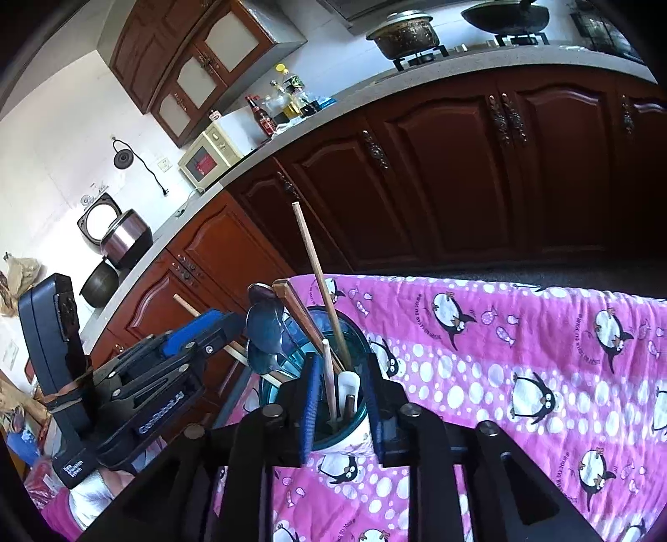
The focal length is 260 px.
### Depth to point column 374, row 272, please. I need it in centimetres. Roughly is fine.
119 centimetres

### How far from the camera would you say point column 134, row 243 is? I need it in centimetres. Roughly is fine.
84 centimetres

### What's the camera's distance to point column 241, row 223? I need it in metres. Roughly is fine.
1.18 metres

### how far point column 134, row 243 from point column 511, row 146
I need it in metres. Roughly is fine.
1.40 metres

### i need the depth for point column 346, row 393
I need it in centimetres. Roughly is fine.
17 centimetres

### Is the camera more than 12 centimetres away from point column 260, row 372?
Yes

